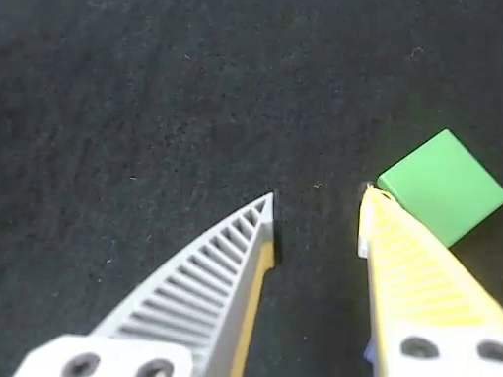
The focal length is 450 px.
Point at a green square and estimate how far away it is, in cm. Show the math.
Pixel: (445, 187)
Endpoints: (409, 154), (476, 225)
Apparent span = sqrt((476 - 409)**2 + (225 - 154)**2) = 98 px
Real span ~ 3.4 cm
Depth = focal length * real span / apparent span = 450 * 3.4 / 98 = 15.6 cm
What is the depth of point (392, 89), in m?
0.189
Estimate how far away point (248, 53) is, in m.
0.198
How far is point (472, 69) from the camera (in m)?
0.193
